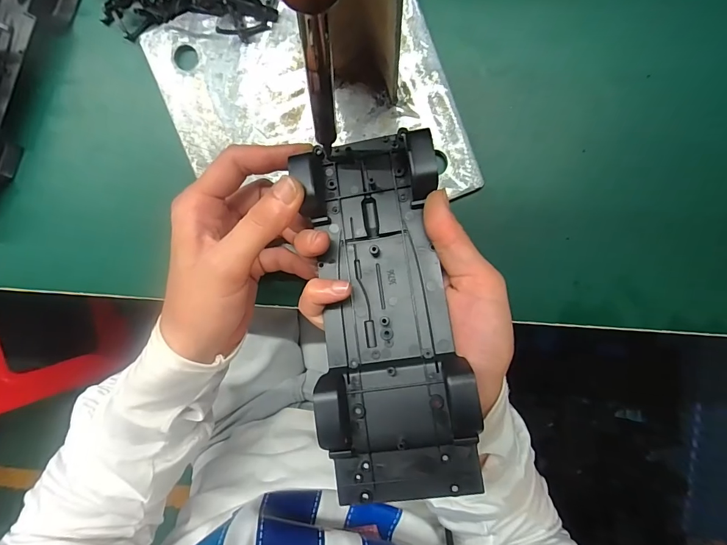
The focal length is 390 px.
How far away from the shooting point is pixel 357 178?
0.225 metres

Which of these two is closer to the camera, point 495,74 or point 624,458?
point 495,74

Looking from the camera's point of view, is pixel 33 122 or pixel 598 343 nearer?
pixel 33 122

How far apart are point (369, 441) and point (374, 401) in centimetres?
2.0

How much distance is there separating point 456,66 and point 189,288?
238 mm

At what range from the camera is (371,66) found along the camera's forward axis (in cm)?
26.9

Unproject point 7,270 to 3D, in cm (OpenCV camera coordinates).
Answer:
(-29.4, -0.2, 32.0)

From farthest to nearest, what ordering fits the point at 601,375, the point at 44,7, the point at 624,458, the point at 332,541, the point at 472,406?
the point at 601,375 → the point at 624,458 → the point at 44,7 → the point at 332,541 → the point at 472,406

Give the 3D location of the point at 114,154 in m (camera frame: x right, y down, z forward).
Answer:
(-0.192, -0.091, 0.300)

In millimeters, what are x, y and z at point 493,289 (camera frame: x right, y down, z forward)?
(67, 9, 201)

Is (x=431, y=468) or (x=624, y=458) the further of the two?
(x=624, y=458)

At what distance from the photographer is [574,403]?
1.028m

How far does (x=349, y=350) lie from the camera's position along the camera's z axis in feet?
0.689

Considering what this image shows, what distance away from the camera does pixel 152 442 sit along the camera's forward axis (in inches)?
10.24

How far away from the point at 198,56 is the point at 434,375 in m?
0.278

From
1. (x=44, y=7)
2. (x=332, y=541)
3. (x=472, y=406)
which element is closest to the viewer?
(x=472, y=406)

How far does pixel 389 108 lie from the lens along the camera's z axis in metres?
0.276

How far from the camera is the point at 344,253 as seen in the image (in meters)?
0.220

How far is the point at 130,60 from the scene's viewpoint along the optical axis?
0.293 metres

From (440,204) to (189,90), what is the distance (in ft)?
0.704

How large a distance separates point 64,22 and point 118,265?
0.612ft

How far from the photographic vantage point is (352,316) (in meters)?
0.213

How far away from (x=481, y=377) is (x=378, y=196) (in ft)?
0.372
